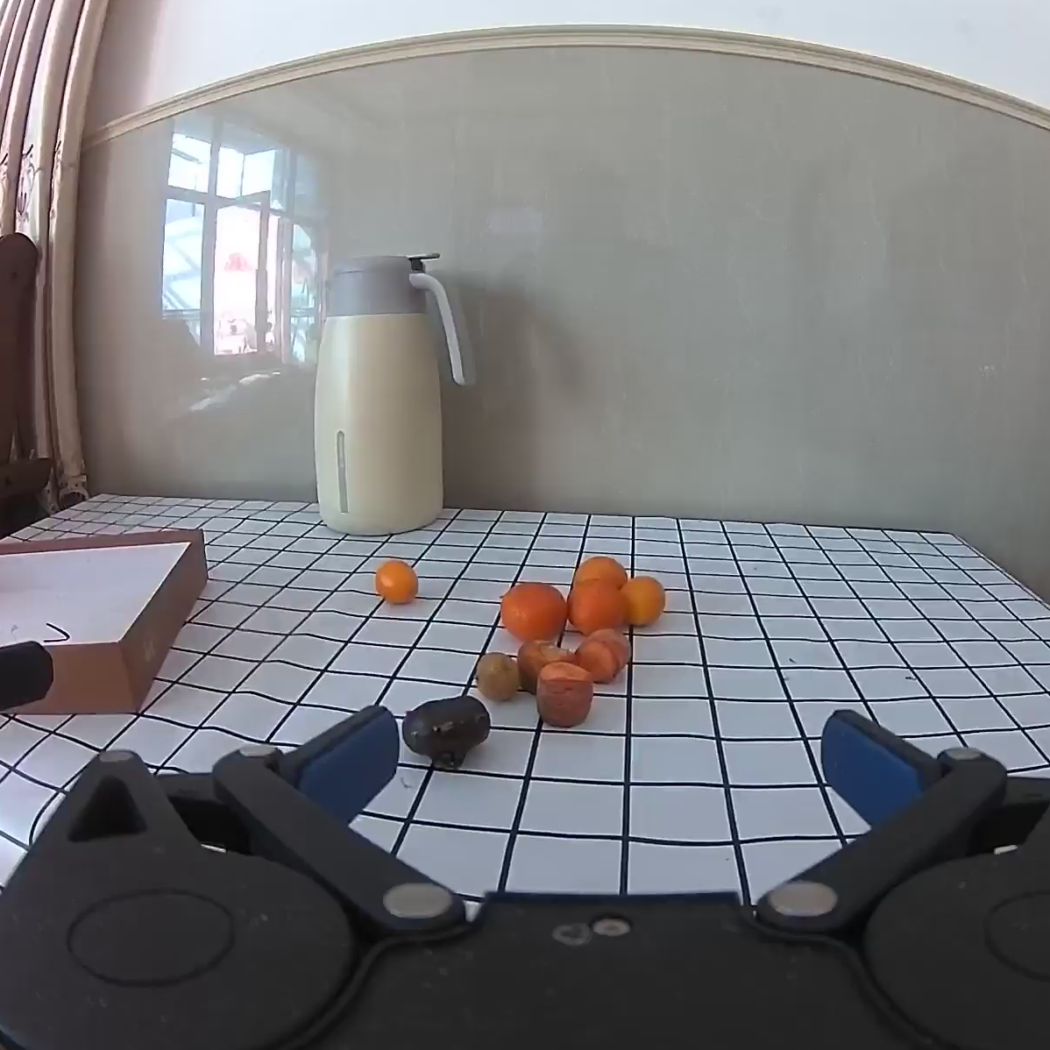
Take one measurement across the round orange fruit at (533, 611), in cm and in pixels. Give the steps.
Real span ≈ 4.2 cm
Edge pixels: (500, 611), (565, 611)
Apparent span = 565 − 500 = 65 px
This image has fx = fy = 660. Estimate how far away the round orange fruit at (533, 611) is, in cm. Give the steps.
Distance = focal length × real span / apparent span = 660 × 4.2 / 65 = 42.6 cm
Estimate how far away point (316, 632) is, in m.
0.422
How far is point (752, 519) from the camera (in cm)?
74.0
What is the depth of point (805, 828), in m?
0.266
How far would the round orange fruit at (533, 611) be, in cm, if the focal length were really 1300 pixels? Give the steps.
Distance = focal length × real span / apparent span = 1300 × 4.2 / 65 = 84.0 cm
